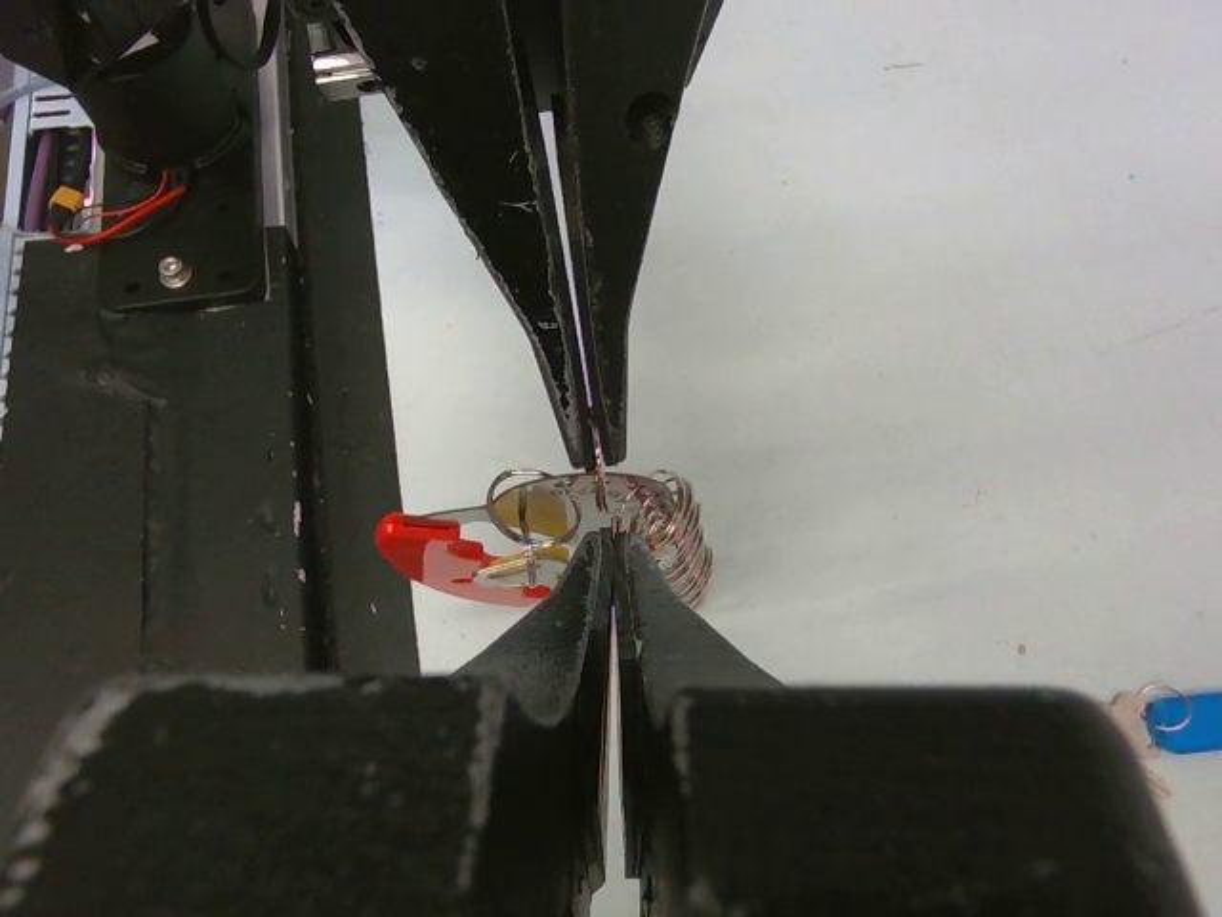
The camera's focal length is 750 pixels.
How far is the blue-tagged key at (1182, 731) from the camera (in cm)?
29.2
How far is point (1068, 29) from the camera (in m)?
0.455
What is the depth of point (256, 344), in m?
0.336
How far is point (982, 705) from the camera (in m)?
0.034
